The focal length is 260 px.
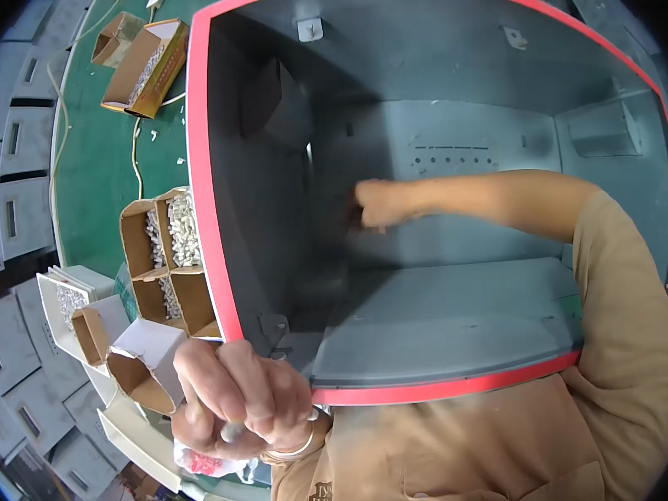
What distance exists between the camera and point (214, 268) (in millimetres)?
147

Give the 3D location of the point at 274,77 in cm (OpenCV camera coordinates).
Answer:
(-5.2, -15.9, 19.1)

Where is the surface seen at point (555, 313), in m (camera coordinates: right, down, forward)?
(0.239, 0.062, 0.194)

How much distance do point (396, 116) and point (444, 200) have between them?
24.2cm

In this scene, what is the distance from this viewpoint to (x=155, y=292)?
0.44m

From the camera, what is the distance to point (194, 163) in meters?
0.13

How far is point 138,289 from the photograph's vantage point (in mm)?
404

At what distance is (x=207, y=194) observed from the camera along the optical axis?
0.14 meters

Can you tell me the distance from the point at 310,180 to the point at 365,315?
25.9 cm

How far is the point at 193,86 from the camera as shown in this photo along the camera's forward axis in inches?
4.80

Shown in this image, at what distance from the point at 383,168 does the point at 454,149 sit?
13.5cm

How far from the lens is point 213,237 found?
142 mm

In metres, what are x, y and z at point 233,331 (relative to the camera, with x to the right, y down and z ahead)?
(-0.066, 0.053, 0.154)

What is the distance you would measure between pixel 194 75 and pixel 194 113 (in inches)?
1.17

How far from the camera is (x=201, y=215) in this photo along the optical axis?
14.0 cm

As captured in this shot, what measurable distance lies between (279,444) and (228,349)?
0.286 ft

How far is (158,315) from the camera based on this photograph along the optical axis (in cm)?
44.9
